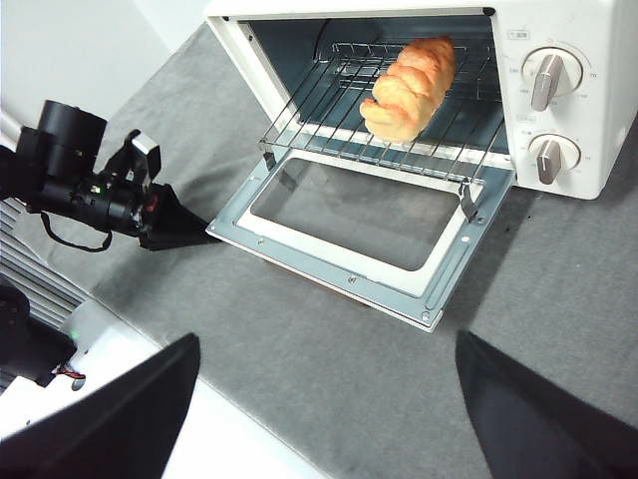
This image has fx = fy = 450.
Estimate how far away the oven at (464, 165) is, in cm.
46.0
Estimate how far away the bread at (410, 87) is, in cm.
41.2
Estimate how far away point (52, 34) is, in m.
1.321
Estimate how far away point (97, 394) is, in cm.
8.8
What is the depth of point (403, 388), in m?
0.368
